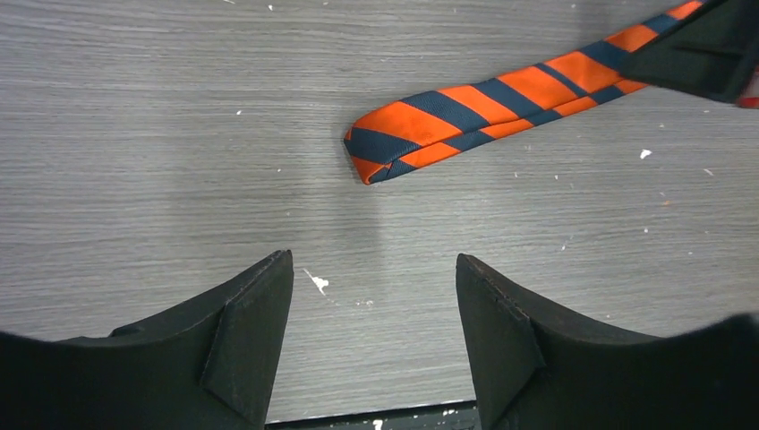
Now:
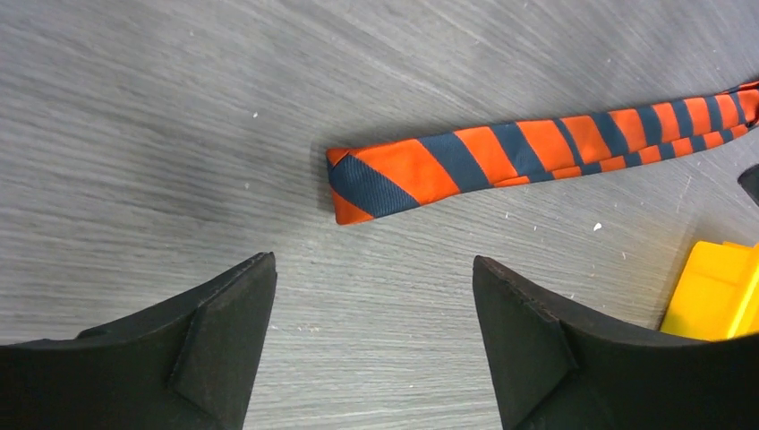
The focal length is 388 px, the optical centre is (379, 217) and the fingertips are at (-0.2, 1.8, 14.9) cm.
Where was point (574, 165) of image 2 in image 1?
[577, 97]
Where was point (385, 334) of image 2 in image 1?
[432, 298]
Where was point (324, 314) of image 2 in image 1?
[373, 290]
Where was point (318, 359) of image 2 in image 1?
[380, 325]
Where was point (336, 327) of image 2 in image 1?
[386, 298]
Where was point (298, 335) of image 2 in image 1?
[358, 308]
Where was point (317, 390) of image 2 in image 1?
[389, 349]
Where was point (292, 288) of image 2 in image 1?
[341, 275]
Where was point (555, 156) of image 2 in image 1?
[550, 94]
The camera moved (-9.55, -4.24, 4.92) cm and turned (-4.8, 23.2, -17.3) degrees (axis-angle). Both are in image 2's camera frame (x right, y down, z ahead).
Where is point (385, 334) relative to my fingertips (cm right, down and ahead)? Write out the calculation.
In image 1: (432, 298)
Lens distortion: small
Without the rotation = (432, 298) rotated by (4.8, -23.2, 17.3) degrees = (252, 255)
Disparity in x = 252 - 385 = -133 px
Pixels from centre = 252 - 379 = -127 px
Depth = (focal length × move right - pixels from centre × move ahead) / disparity = (388 × (-9.55) - (-127) × 4.92) / (-133) = (-3705.4 - (-624.84)) / (-133) = -3080.56 / (-133) = 23.2 cm
Right of the camera = (x - centre x) × depth / focal length = (385 - 379) × 23.2 / 388 = 0.4 cm
Down from the camera = (y - centre y) × depth / focal length = (334 - 217) × 23.2 / 388 = 7.0 cm
From the fingertips = (right, down, depth) - fingertips = (0.4, 7.0, 23.2) - (-0.2, 1.8, 14.9) = (0.6, 5.2, 8.3) cm
Between the fingers? no
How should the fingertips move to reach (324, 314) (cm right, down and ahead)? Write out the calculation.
In image 1: (373, 290)
Lens distortion: small
Without the rotation = (373, 290) rotated by (4.8, -23.2, 17.3) degrees = (190, 232)
Disparity in x = 190 - 324 = -134 px
Pixels from centre = 190 - 379 = -189 px
Depth = (focal length × move right - pixels from centre × move ahead) / disparity = (388 × (-9.55) - (-189) × 4.92) / (-134) = (-3705.4 - (-929.88)) / (-134) = -2775.52 / (-134) = 20.7 cm
Right of the camera = (x - centre x) × depth / focal length = (324 - 379) × 20.7 / 388 = -2.9 cm
Down from the camera = (y - centre y) × depth / focal length = (314 - 217) × 20.7 / 388 = 5.2 cm
From the fingertips = (right, down, depth) - fingertips = (-2.9, 5.2, 20.7) - (-0.2, 1.8, 14.9) = (-2.7, 3.4, 5.8) cm
Between the fingers? no
